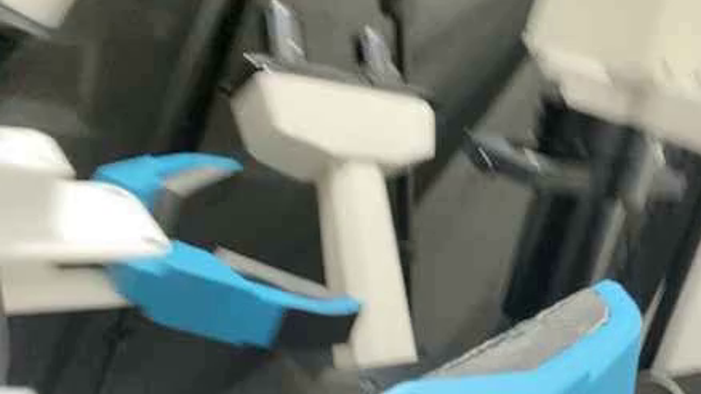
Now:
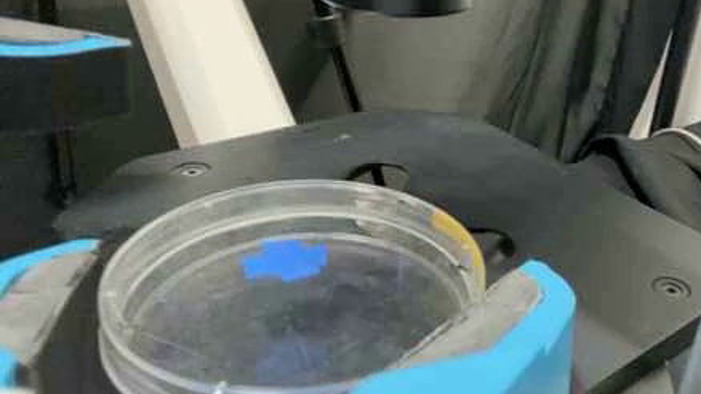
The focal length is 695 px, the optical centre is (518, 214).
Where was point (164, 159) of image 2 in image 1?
[346, 372]
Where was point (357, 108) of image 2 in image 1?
hidden
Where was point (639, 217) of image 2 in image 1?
out of view
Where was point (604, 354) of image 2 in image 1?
out of view
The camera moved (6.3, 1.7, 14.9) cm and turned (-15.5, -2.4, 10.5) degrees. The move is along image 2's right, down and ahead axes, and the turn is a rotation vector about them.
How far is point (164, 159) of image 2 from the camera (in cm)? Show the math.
Same point in image 1: (346, 372)
Lens distortion: small
Without the rotation = (346, 372) rotated by (15.5, 2.4, -10.5) degrees = (395, 207)
Parallax in x = 395 - 164 = 231 px
Pixels from centre = 395 - 518 = -123 px
Depth = (focal length * move right - pixels from centre * move ahead) / parallax = (695 * 6.3 - (-123) * 14.9) / 231 = (4378.5 - (-1832.7)) / 231 = 6211.2 / 231 = 26.9 cm
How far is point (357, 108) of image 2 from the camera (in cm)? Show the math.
Same point in image 1: hidden, so can't triangulate
Depth by eye: about 67.1 cm
